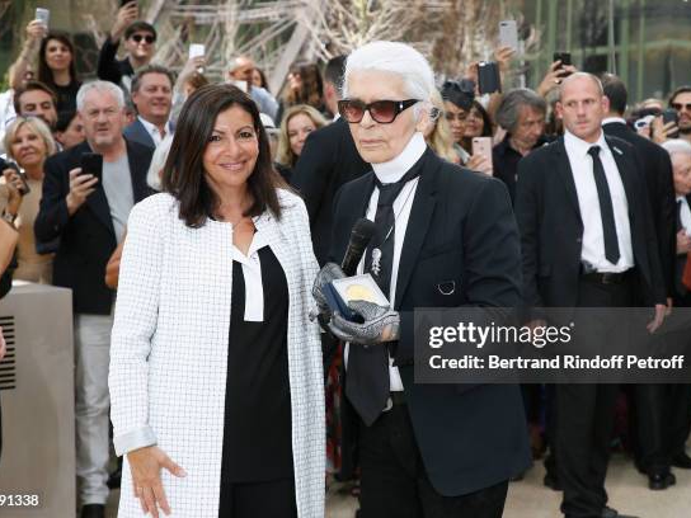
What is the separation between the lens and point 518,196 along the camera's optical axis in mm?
5923

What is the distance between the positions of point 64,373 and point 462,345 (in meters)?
3.12

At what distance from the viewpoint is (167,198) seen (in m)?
3.17

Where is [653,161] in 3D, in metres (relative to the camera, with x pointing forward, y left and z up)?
(6.14, -1.73, 0.54)

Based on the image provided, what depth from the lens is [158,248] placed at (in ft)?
10.1

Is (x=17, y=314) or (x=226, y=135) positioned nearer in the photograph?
(x=226, y=135)

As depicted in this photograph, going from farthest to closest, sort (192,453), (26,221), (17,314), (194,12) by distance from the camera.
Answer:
1. (194,12)
2. (26,221)
3. (17,314)
4. (192,453)

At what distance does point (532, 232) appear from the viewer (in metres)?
5.86

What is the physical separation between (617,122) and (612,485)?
220cm

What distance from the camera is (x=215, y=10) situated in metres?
15.9

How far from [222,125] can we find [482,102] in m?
5.40

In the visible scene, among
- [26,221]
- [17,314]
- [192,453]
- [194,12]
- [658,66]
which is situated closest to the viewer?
[192,453]

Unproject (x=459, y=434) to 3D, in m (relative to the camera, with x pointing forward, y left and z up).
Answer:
(3.04, -0.32, -0.49)

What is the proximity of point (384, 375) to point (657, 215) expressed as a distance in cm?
361

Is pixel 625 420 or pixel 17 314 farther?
pixel 625 420

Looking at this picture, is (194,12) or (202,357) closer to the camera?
(202,357)

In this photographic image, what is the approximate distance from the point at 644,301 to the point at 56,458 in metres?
3.15

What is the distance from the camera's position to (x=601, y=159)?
5.84 metres

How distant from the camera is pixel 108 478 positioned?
627cm

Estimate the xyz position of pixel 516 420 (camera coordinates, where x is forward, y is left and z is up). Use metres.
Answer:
(3.15, -0.49, -0.47)

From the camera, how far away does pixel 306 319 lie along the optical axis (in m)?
3.22

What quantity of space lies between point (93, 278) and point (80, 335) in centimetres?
32

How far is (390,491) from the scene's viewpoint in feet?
10.4
